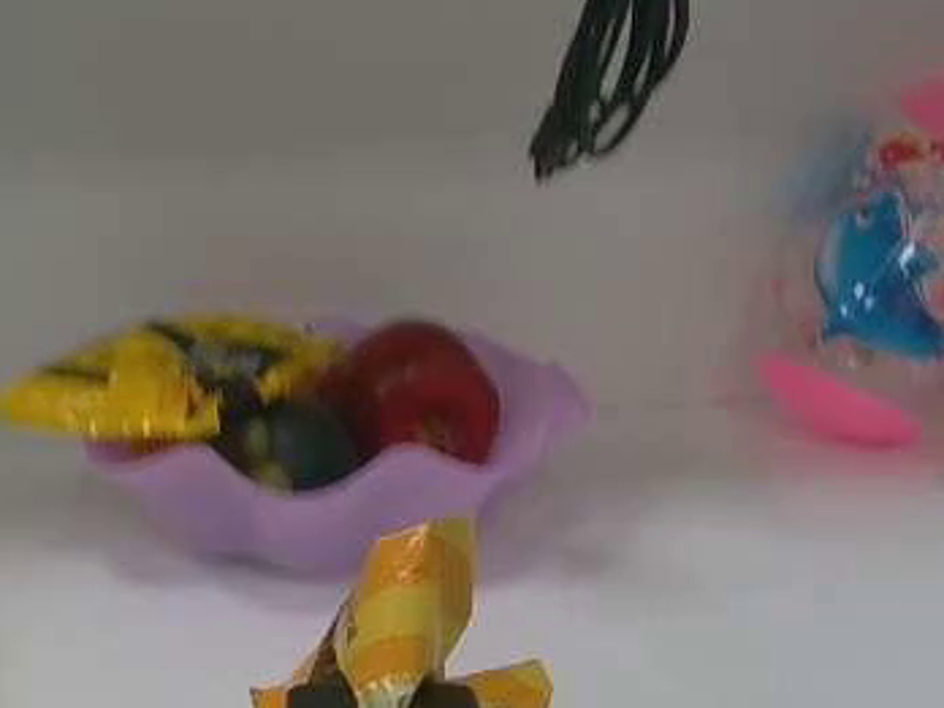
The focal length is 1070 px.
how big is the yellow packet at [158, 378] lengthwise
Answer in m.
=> About 0.125 meters.
